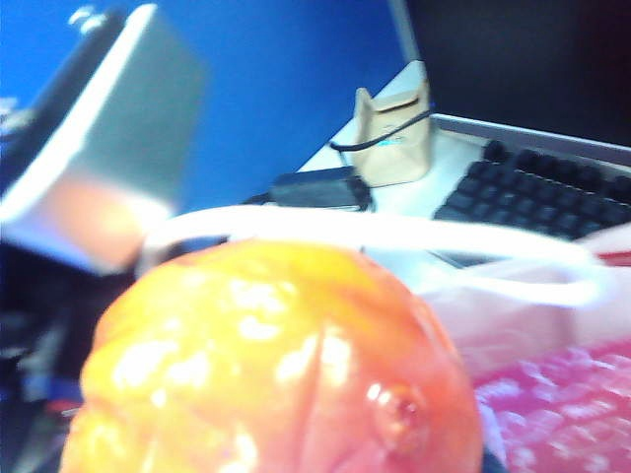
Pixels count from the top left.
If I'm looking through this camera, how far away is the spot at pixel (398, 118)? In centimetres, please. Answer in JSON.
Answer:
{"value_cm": 59.1}
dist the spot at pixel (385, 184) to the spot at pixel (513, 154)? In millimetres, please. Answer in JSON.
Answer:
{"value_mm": 150}
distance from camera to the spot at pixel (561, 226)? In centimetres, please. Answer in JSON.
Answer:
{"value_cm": 39.0}
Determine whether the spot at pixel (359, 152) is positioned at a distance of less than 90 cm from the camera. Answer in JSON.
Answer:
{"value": true}
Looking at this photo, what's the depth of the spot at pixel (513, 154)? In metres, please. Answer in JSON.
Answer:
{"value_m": 0.455}
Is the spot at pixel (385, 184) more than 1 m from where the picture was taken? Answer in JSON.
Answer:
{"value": false}
